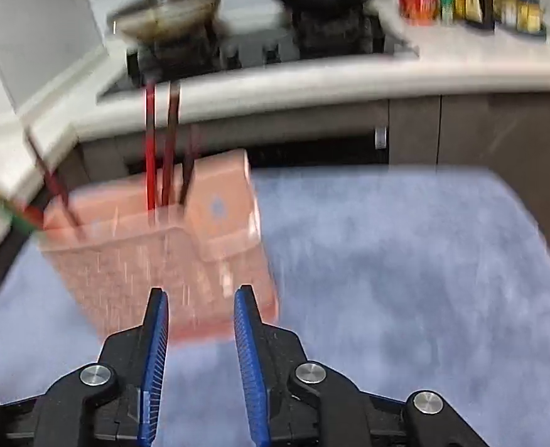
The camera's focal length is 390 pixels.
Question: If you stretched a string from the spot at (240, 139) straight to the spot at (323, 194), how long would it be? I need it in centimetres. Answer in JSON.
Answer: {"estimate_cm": 34.7}

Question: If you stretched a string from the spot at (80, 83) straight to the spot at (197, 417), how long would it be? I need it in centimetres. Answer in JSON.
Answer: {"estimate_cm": 104.3}

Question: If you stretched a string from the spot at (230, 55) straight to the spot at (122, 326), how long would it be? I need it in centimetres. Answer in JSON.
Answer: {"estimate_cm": 68.6}

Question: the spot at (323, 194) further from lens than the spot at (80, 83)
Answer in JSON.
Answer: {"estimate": false}

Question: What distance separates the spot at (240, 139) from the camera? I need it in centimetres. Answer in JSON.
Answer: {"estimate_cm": 79.8}

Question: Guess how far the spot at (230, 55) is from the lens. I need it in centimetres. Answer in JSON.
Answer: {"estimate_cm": 82.7}

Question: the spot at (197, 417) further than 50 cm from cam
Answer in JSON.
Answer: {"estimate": false}

